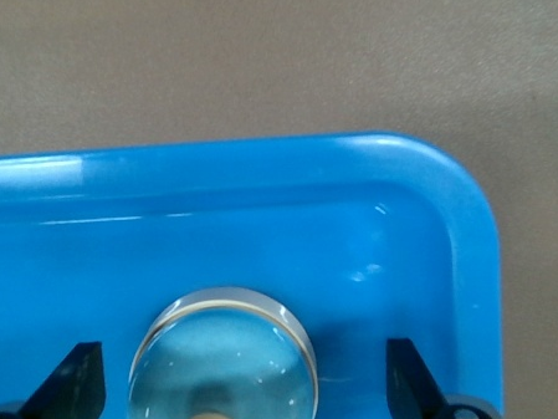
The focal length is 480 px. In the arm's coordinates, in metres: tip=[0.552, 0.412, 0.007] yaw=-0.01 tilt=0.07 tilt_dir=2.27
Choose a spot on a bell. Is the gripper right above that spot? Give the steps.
Bell: pixel (225, 378)
Spot straight below the gripper: (244, 348)
Gap right in the picture ≈ -0.003 m
Gap up in the picture ≈ 0.003 m
Picture right, in the arm's axes = (cos(yaw), sin(yaw)) = (cos(-0.01), sin(-0.01)) = (1.000, -0.010)
Picture up, in the arm's axes = (-sin(yaw), cos(yaw)) = (0.010, 1.000)
Move = gap right · picture right + gap up · picture up = -0.003 · (1.000, -0.010) + 0.003 · (0.010, 1.000) = (-0.003, 0.003) m
Goal = tip + move = (0.552, 0.412) + (-0.003, 0.003) = (0.549, 0.415) m
Distance to move = √((-0.003)² + 0.003²) = 0.004 m
Lined up (within 0.02 m)? 0.004 < 0.02, so yes
